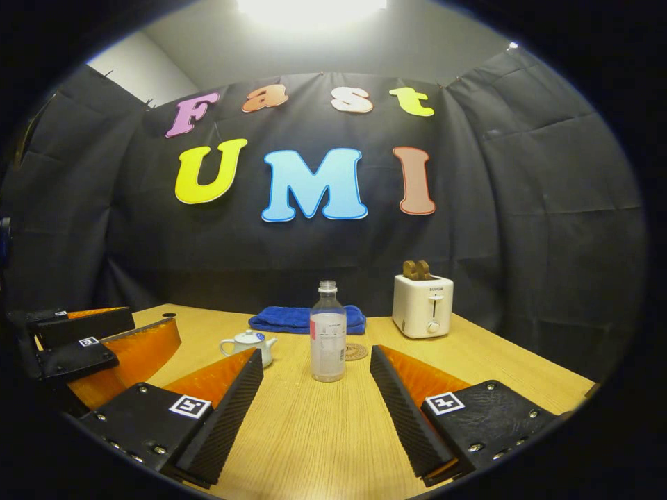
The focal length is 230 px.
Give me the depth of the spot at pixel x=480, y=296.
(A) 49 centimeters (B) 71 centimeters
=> B
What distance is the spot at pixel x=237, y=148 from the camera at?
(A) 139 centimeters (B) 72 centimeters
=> B
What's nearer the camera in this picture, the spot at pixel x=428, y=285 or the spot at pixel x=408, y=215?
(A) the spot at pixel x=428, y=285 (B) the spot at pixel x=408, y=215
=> A
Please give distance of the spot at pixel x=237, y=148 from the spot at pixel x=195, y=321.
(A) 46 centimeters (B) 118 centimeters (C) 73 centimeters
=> C
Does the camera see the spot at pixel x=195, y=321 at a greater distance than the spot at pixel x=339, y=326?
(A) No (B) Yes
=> B
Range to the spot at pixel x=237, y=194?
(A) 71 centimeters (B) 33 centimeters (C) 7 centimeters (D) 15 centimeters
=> A
